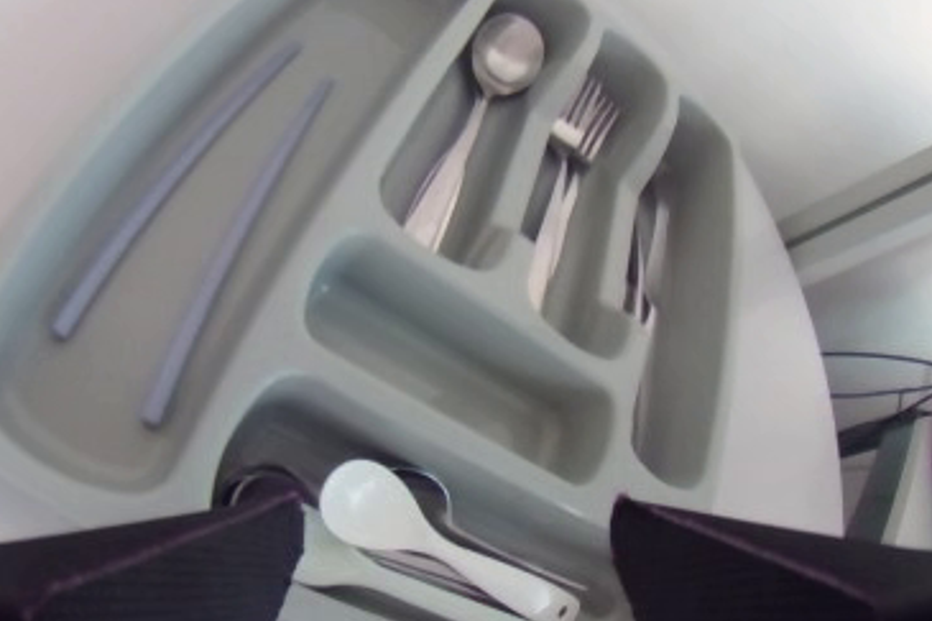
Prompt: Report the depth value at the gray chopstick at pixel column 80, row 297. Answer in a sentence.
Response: It's 0.165 meters away.

